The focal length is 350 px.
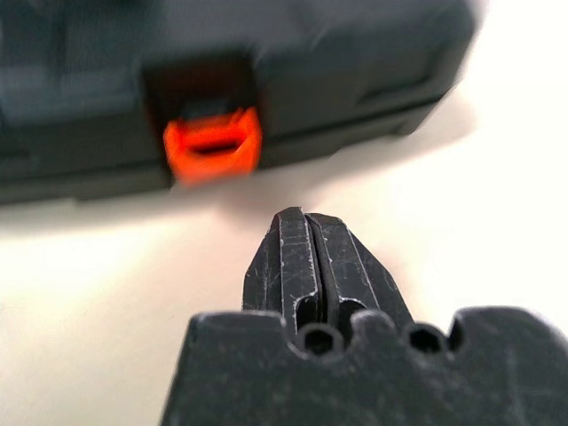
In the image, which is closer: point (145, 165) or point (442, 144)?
point (145, 165)

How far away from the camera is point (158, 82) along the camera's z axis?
0.334ft

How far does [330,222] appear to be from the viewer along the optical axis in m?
0.082

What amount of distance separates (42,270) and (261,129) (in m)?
0.098

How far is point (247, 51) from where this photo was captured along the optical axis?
3.94 inches

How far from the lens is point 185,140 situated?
0.113 metres

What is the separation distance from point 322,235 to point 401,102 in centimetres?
8.0

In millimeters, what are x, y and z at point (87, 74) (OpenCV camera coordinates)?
(-54, -38, 99)

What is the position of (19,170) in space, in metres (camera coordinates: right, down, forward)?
(-0.089, -0.014, 0.119)

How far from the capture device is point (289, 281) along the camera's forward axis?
0.065 m

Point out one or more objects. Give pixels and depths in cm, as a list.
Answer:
- latch (213,142): 11.6 cm

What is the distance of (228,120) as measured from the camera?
11.4 cm

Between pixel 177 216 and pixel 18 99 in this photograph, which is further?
pixel 177 216

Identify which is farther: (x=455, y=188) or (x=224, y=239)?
(x=455, y=188)

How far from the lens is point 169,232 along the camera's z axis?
0.453 feet

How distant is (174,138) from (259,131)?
2.8 cm

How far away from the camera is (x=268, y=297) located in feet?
0.212

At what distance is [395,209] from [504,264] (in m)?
0.050
